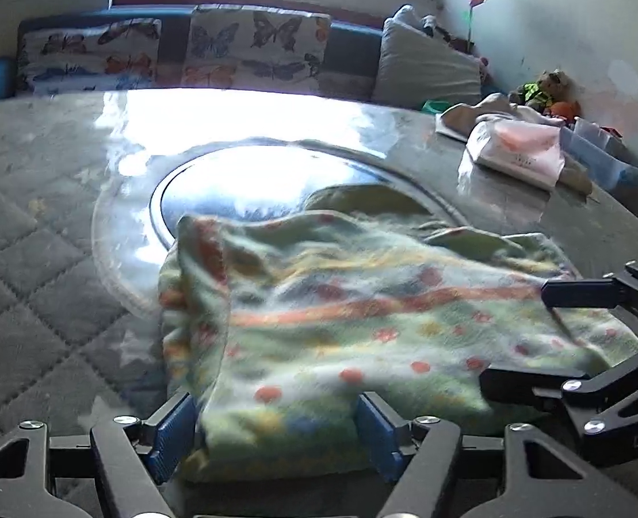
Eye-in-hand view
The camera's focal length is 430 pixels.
Looking through the camera, the small green fleece garment seen at (349,320) is about 8 inches away.
As the crow flies, the small green fleece garment seen at (349,320) to the dark round inset seen at (217,182) is 8 inches.
The distance of the surface at (56,14) from the surface at (151,175) is about 72 inches.
Of the dark round inset seen at (217,182) and the surface at (56,14), nearest the camera position is the dark round inset seen at (217,182).
Between the surface at (54,373) and the surface at (151,175), the greater distance from the camera belongs to the surface at (151,175).
The depth of the surface at (531,258) is 13 inches.
Along the optical axis, the surface at (321,46) lies beyond the surface at (219,353) by 63 inches.
